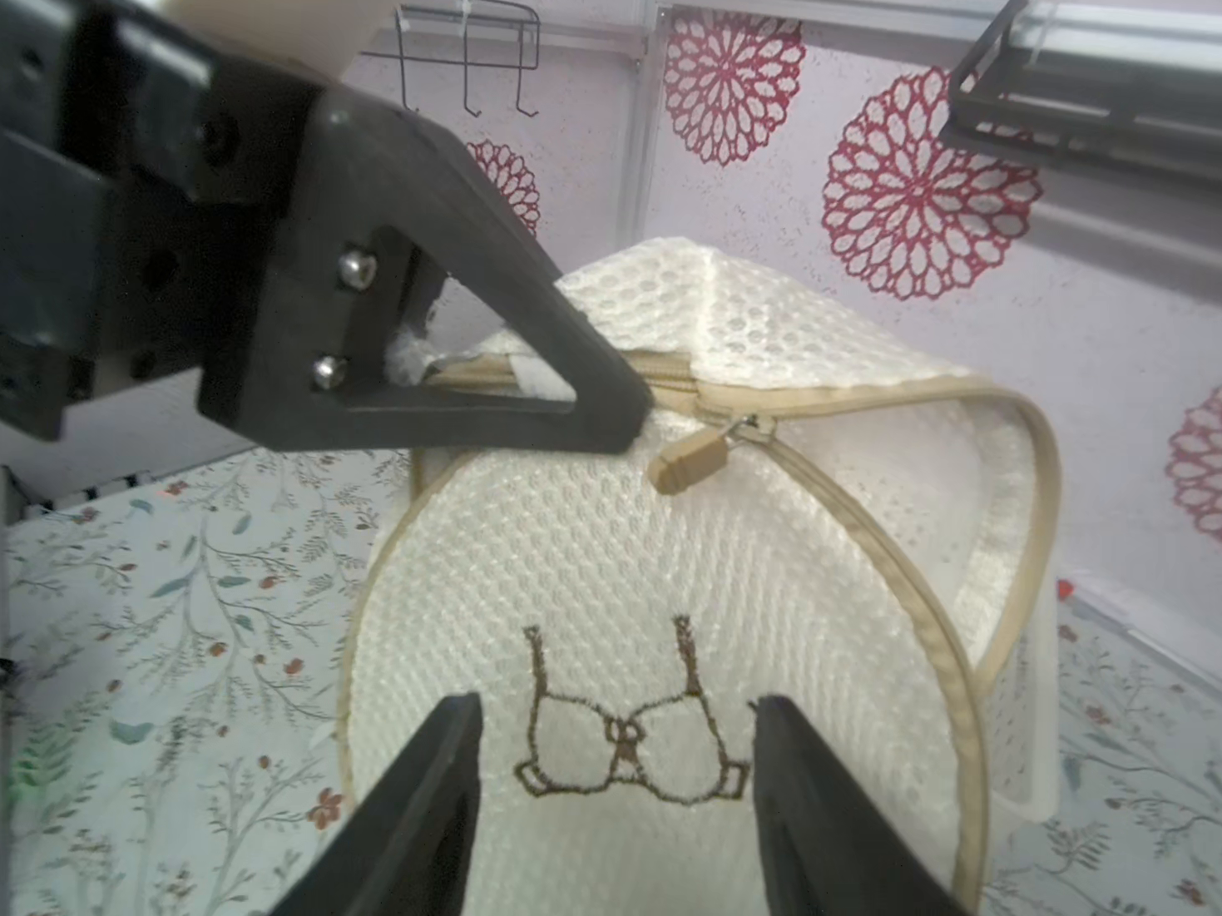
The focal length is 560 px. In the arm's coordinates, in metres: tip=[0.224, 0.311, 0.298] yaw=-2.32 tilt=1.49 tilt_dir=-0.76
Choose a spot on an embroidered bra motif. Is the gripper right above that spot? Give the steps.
Embroidered bra motif: at (629, 725)
Spot straight below the gripper: below the picture
Gap right in the picture ≈ 0.006 m
Gap up in the picture ≈ 0.022 m
Picture right, in the arm's axes = (cos(yaw), sin(yaw)) = (cos(-2.32), sin(-2.32)) = (-0.681, -0.732)
Picture up, in the arm's axes = (-sin(yaw), cos(yaw)) = (0.732, -0.681)
Move = gap right · picture right + gap up · picture up = 0.006 · (-0.681, -0.732) + 0.022 · (0.732, -0.681) = (0.012, -0.019) m
Target = tip + move = (0.224, 0.311) + (0.012, -0.019) = (0.236, 0.292) m
Length of the move = √(0.012² + (-0.019)²) = 0.022 m
Lined up (within 0.02 m)? 0.022 ≥ 0.02, so no
